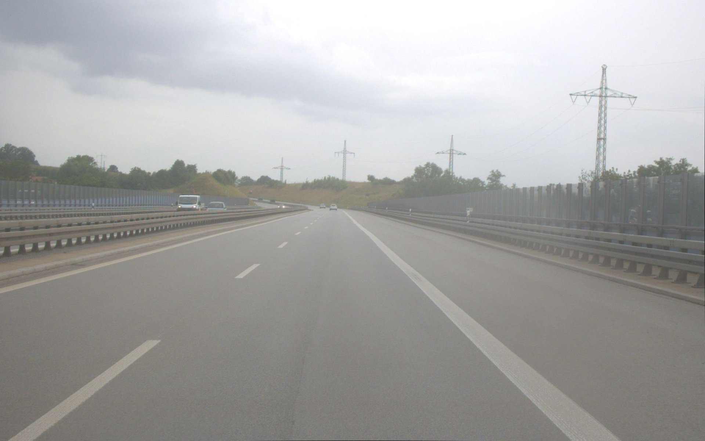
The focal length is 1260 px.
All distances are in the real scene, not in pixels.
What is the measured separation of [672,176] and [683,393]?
2040 cm

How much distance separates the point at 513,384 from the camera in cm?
1055

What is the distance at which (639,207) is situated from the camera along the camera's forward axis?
1335 inches

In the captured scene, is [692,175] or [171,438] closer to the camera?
[171,438]

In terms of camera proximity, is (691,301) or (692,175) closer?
(691,301)

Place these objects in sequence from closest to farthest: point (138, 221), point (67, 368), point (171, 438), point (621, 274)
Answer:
point (171, 438) < point (67, 368) < point (621, 274) < point (138, 221)

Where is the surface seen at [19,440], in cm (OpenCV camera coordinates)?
(-205, 138, 778)

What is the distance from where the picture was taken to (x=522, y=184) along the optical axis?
5570 cm

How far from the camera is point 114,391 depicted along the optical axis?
9951 millimetres

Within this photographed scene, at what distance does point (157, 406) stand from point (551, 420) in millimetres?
2887

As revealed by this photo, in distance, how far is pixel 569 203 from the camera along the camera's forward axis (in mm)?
43821

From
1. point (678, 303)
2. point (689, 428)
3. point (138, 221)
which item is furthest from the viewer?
point (138, 221)

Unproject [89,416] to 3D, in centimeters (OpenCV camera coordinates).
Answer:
(-181, 139, 873)

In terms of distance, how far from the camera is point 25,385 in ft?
33.6

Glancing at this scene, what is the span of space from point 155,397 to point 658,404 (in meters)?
3.82

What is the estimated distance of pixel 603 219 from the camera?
124 feet

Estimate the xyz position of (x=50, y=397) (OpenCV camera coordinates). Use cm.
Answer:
(-230, 138, 964)

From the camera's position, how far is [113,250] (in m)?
34.4

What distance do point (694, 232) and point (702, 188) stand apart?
98cm

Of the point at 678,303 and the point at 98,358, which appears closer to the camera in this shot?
the point at 98,358

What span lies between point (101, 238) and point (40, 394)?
28.8 metres

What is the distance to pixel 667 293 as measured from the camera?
21.5 meters

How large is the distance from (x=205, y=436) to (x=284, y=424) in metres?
0.61
